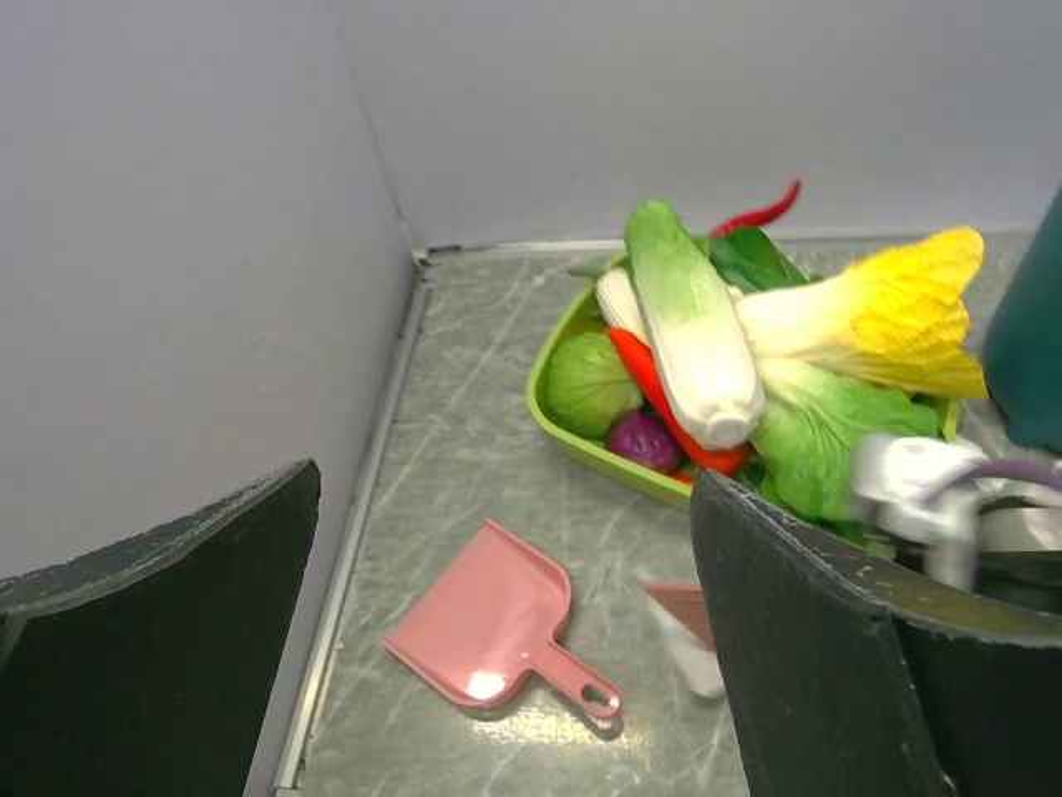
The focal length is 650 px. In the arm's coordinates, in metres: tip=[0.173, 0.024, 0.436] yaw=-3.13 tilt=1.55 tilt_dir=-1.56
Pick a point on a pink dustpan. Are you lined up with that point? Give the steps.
Pink dustpan: at (485, 630)
Where the gripper would land if it went straight down: (588, 777)
Error right in the picture ≈ -0.084 m
Error up in the picture ≈ 0.113 m
Picture right, in the arm's axes = (cos(yaw), sin(yaw)) = (cos(-3.13), sin(-3.13)) = (-1.000, -0.012)
Picture up, in the arm's axes = (-sin(yaw), cos(yaw)) = (0.012, -1.000)
Move = error right × picture right + error up × picture up = -0.084 × (-1.000, -0.012) + 0.113 × (0.012, -1.000) = (0.085, -0.112) m
Target = tip + move = (0.173, 0.024) + (0.085, -0.112) = (0.258, -0.088) m
Length of the move = √(0.085² + (-0.112)²) = 0.141 m
Lined up (within 0.02 m)? 0.141 ≥ 0.02, so no
